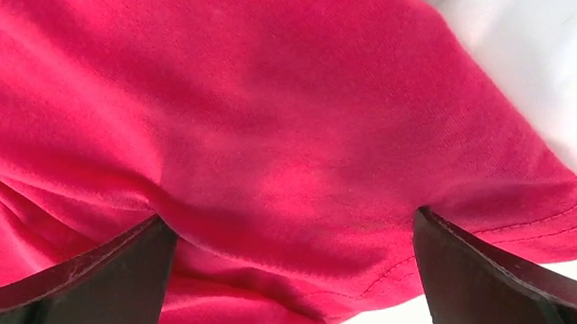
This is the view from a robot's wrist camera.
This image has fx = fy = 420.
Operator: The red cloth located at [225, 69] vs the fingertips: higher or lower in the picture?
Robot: higher
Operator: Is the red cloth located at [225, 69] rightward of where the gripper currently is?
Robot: nope
